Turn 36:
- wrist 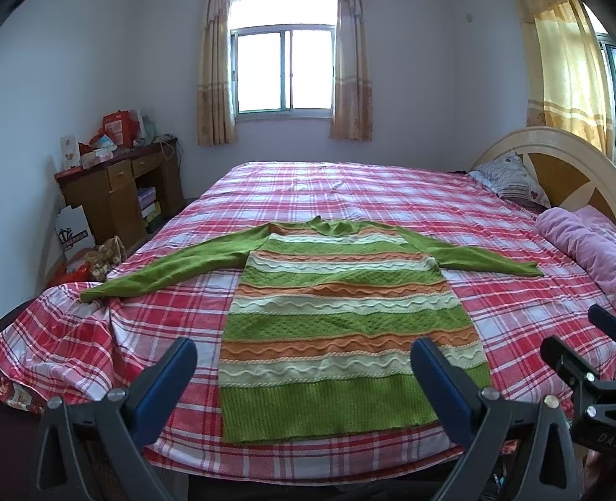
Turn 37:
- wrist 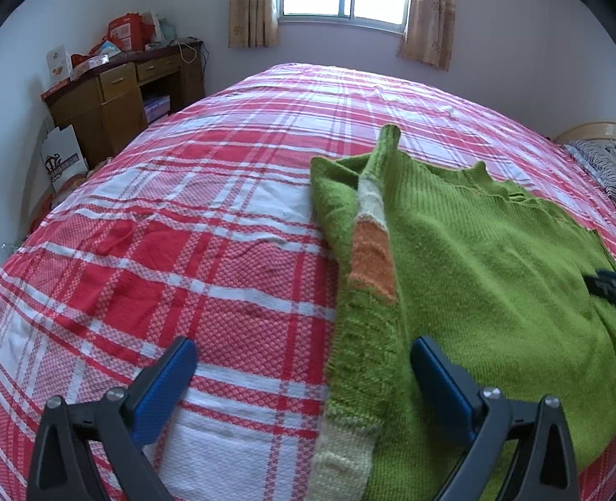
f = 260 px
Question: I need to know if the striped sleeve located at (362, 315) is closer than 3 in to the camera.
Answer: No.

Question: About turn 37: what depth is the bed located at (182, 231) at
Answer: 5.4 in.

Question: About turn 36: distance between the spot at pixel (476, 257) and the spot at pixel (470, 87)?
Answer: 86.2 in.

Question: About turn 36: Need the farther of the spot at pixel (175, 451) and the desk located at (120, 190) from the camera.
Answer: The desk located at (120, 190).

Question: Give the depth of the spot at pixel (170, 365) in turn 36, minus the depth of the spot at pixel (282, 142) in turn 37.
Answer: -5.9 in.

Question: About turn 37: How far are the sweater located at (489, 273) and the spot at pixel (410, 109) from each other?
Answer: 17.9 in.

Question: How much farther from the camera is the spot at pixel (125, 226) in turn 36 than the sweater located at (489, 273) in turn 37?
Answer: 52.0 in.

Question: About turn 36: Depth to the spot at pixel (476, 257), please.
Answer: 19.5 in.

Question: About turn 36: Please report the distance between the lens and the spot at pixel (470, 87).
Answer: 64.2 in.

